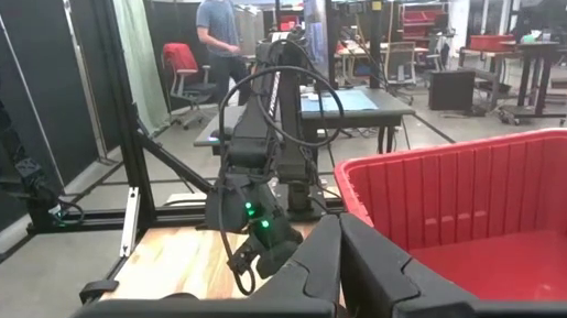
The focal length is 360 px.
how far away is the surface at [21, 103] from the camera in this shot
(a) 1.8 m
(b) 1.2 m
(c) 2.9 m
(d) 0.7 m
c
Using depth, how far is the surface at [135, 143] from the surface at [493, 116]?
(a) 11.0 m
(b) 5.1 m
b
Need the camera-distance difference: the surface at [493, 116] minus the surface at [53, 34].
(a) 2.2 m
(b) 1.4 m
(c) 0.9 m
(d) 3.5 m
b
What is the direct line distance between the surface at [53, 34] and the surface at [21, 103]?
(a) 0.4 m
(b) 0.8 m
b
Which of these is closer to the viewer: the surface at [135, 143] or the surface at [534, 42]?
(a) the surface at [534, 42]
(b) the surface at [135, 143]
b
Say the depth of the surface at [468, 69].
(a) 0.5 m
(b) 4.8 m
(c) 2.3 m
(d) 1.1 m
b
